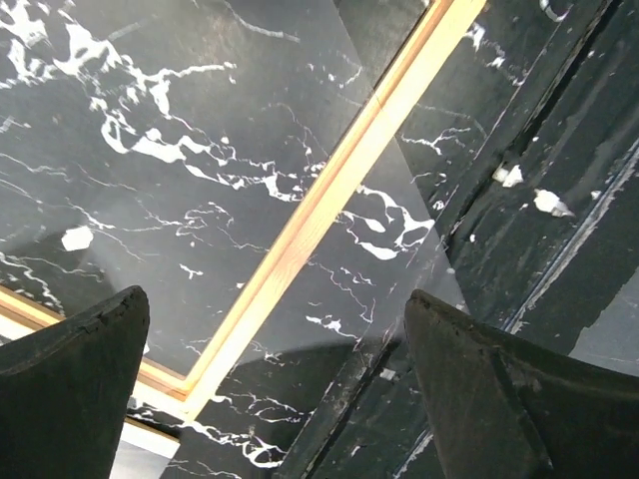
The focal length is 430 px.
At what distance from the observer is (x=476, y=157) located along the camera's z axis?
0.280 metres

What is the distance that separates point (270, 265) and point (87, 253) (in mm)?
123

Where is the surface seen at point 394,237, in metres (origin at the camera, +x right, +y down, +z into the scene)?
(0.049, -0.002, 0.293)

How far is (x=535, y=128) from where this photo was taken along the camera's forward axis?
0.278 meters

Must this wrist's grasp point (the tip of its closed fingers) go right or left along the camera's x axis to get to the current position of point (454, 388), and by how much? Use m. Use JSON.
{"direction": "right", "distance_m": 0.049}

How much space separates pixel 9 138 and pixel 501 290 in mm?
340

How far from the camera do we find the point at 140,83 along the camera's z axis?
24.5 cm

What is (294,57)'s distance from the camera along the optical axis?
0.816 feet

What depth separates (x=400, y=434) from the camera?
13.96 inches

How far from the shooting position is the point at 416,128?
27.0cm

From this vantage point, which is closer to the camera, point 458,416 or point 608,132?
point 458,416

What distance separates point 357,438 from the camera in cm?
35.3

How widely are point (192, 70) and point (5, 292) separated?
200 mm

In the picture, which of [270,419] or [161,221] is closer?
[161,221]

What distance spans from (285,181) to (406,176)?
0.077 m

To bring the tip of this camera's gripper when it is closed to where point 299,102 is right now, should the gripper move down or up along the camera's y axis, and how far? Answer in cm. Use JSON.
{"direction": "up", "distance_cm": 10.1}

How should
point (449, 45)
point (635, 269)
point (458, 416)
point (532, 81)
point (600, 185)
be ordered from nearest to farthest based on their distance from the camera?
point (458, 416) < point (449, 45) < point (532, 81) < point (600, 185) < point (635, 269)

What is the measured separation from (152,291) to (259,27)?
183mm

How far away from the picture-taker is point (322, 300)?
0.305 metres

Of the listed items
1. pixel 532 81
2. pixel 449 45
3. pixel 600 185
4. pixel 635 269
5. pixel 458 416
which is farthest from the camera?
pixel 635 269

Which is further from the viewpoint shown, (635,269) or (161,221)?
(635,269)

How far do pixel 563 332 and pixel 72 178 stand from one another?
14.08 inches

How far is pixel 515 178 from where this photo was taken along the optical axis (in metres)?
0.288

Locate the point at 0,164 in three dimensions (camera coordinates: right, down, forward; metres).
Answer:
(-0.199, -0.047, 0.251)

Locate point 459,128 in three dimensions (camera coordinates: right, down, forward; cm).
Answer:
(8.5, -6.8, 27.3)

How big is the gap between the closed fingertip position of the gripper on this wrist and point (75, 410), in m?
0.072

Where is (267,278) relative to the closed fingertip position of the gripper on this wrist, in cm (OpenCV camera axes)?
(-1.8, 0.6, 12.7)
